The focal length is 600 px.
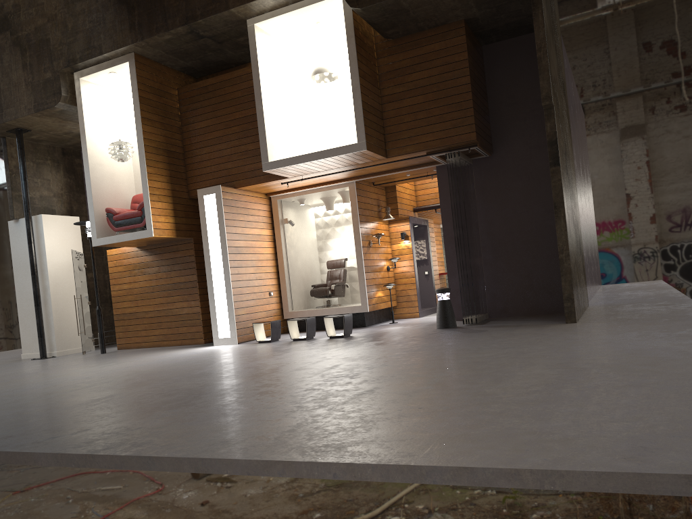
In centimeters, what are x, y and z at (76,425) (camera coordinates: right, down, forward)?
(-221, 111, 490)

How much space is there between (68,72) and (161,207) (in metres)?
3.40

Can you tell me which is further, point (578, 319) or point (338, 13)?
point (338, 13)

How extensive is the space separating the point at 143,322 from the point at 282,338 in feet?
11.6

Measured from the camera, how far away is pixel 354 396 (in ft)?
16.0

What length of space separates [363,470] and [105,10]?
37.0 feet

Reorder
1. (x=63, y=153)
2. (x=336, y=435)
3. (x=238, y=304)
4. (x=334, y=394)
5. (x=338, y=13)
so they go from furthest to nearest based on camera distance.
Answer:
(x=63, y=153) > (x=238, y=304) > (x=338, y=13) > (x=334, y=394) > (x=336, y=435)

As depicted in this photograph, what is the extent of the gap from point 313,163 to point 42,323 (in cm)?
743

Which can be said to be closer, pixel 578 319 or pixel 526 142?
pixel 578 319

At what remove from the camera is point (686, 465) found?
8.30ft

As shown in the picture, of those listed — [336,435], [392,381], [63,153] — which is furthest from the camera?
[63,153]

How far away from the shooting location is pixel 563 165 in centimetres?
940

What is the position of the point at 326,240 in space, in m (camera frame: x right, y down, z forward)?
(-0.46, -1.17, 14.43)

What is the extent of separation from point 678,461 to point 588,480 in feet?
1.28

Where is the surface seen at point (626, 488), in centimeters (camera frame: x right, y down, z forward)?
(119, 84, 253)

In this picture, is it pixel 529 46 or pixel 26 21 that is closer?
pixel 529 46

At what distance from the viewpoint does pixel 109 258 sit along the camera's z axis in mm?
13475

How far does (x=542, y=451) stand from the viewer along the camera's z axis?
292 centimetres

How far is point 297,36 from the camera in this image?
11204mm

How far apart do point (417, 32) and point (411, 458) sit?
29.3 feet

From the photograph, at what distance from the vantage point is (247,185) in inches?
466

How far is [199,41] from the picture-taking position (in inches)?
442

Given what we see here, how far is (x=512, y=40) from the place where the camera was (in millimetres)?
10915
